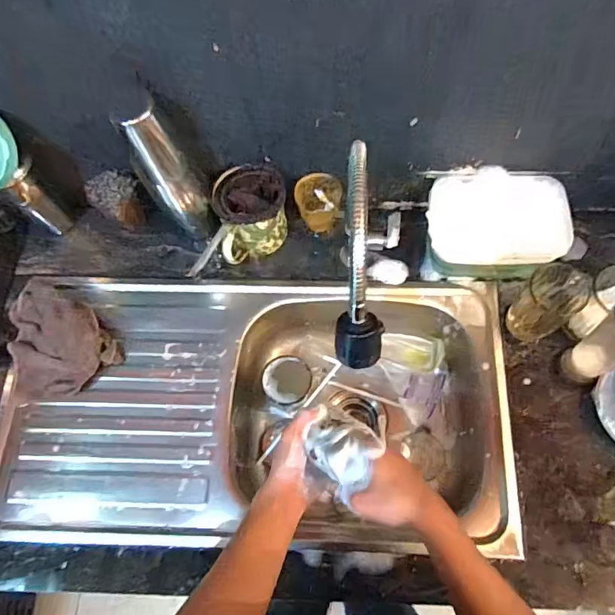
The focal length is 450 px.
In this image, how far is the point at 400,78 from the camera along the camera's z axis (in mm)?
669

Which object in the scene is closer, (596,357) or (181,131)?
(596,357)

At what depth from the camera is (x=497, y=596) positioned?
37.0cm

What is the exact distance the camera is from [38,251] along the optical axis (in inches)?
31.90

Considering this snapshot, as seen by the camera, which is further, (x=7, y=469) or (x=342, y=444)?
(x=7, y=469)

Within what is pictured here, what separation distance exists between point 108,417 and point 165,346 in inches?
5.19

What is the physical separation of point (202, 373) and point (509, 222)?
1.657 feet

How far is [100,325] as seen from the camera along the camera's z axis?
69.6 centimetres

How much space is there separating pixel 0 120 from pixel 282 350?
1.616ft

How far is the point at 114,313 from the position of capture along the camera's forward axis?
0.739 metres

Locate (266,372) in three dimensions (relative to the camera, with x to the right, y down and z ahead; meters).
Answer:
(-0.061, 0.102, 0.676)

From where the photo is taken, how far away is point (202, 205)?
2.405ft

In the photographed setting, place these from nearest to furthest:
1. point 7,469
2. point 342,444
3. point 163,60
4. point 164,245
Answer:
point 342,444
point 163,60
point 7,469
point 164,245

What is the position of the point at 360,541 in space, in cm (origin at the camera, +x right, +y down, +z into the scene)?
(7.0, 31.2, 55.8)

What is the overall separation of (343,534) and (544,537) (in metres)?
0.264

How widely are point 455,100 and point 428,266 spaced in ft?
0.784

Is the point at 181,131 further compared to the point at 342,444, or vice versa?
the point at 181,131

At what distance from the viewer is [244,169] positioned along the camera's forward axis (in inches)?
27.60

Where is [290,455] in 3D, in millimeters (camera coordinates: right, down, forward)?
(-20, 178, 514)

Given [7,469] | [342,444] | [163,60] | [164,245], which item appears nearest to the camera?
[342,444]

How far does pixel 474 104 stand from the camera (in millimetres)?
676

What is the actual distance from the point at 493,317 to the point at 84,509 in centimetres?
66.1

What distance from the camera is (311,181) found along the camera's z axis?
728mm
